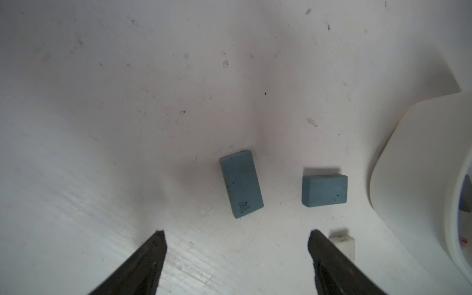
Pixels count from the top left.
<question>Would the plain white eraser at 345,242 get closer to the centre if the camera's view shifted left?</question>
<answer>No</answer>
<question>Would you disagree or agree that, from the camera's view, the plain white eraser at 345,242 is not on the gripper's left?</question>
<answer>Agree</answer>
